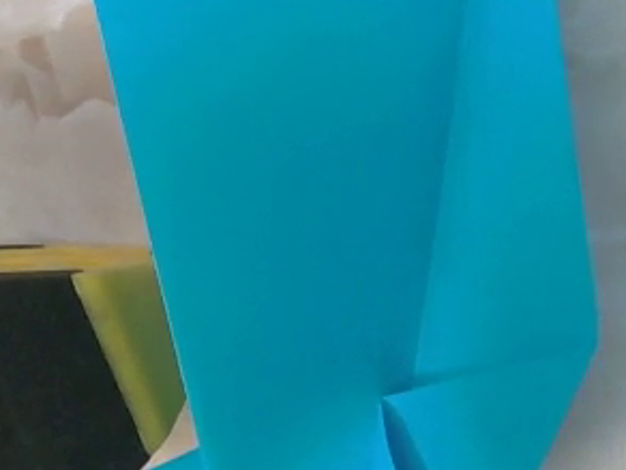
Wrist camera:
Looking at this photo, what's the depth of point (48, 406)? A rough figure will do. Answer: About 5 inches.
What's the camera's distance to point (1, 123)? A rough figure will do. Answer: Depth: 8 inches.
Which one is deeper in the image, point (108, 131) or point (371, 389)? Answer: Point (108, 131) is more distant.
Between point (56, 1) and point (502, 166), which is nearer the lens? Answer: Point (502, 166) is closest.
